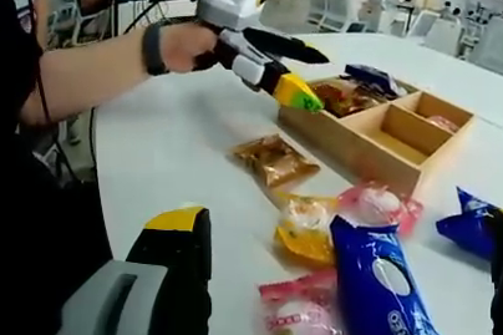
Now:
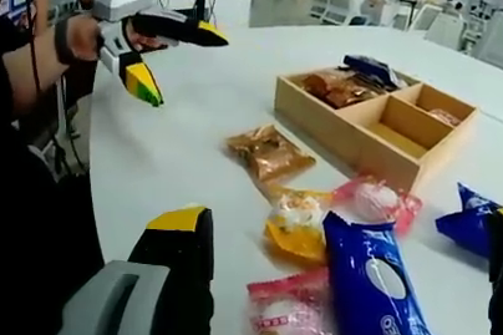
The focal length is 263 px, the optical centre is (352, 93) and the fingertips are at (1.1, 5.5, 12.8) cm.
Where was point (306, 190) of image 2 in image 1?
[312, 196]
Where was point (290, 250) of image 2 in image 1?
[300, 253]
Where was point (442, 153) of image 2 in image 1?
[442, 159]
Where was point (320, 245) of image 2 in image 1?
[328, 248]
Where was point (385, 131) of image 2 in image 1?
[386, 138]
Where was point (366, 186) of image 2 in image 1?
[369, 191]
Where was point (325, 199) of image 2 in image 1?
[331, 204]
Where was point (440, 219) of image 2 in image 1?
[440, 222]
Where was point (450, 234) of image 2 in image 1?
[450, 236]
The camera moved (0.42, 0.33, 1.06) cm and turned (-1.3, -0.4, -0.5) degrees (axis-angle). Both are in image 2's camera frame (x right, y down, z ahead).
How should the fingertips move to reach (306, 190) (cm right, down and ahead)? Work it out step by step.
Same point in image 1: (312, 196)
Lens distortion: small
Without the rotation = (312, 196) rotated by (1.3, 0.4, 0.5) degrees = (313, 189)
Disparity in x = 313 - 306 = 7 px, too small to triangulate
Depth by eye ≈ 21.6 cm
Right of the camera ≈ -4.0 cm
Down from the camera ≈ 8.4 cm
Offset = (right, down, depth) - fingertips = (-4.0, 8.4, 21.6) - (1.1, 5.5, 12.8) = (-5.1, 2.9, 8.8) cm
Between the fingers? no
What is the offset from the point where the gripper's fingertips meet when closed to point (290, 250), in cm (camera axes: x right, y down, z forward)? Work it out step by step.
Same point in image 1: (300, 253)
Lens distortion: significant, but it mostly cancels in the depth
Without the rotation = (300, 253) rotated by (1.3, 0.4, 0.5) degrees = (301, 244)
Disparity in x = 301 - 290 = 11 px
Pixels from centre = 301 - 352 = -51 px
Depth = (focal length × move right - pixels from centre × move ahead) / disparity = (263 × 0.42 - (-51) × 1.06) / 11 = (110.46 - (-54.06)) / 11 = 164.52 / 11 = 15.0 cm
Right of the camera ≈ -4.1 cm
Down from the camera ≈ 10.6 cm
Offset = (right, down, depth) - fingertips = (-4.1, 10.6, 15.0) - (1.1, 5.5, 12.8) = (-5.2, 5.1, 2.2) cm
Between the fingers? no
